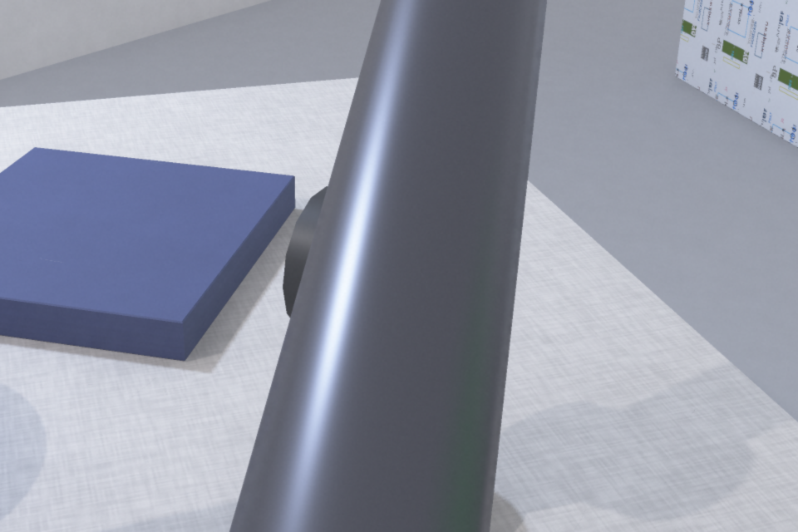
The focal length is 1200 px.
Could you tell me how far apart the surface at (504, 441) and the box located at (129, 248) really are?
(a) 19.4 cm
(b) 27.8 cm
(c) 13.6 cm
(b)
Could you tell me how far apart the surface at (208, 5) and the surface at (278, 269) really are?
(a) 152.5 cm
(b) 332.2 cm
(b)
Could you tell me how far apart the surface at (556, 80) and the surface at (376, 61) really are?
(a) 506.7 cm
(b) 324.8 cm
(b)
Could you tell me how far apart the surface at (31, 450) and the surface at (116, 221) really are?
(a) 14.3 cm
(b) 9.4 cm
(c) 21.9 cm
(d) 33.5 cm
(c)
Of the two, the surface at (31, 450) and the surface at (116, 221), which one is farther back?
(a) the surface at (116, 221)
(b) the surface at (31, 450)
(a)
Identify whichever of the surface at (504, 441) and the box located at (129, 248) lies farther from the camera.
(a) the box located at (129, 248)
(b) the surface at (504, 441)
(a)
